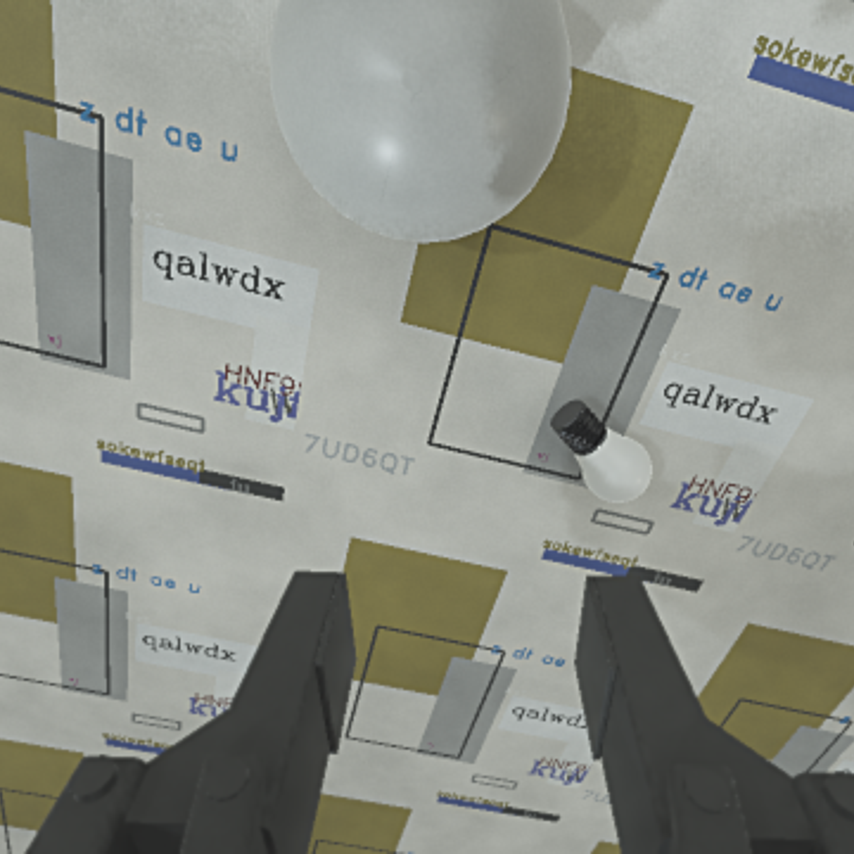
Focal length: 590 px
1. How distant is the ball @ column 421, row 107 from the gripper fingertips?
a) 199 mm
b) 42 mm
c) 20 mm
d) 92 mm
d)
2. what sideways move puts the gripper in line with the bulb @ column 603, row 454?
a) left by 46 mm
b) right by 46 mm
b)
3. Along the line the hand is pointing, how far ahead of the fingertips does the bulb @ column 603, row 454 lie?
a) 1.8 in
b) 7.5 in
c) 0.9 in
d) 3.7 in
d)
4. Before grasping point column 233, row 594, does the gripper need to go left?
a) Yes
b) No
a)
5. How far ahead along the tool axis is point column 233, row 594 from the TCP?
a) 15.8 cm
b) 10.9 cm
b)
